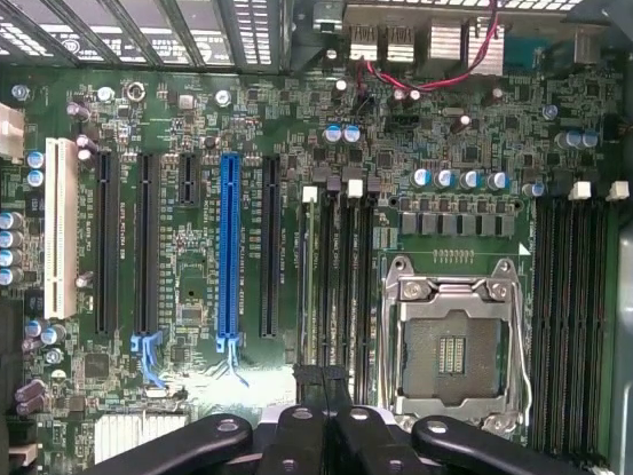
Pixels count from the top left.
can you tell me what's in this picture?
a black gripper reaches over a green computer motherboard with a square metal-framed socket, black memory slots, and black, blue and white expansion slots.
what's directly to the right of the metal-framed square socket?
a bank of black memory slots
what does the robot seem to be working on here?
assembling or servicing a computer
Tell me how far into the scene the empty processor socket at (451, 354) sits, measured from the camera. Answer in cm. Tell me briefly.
Roughly 23.8 cm from the viewpoint.
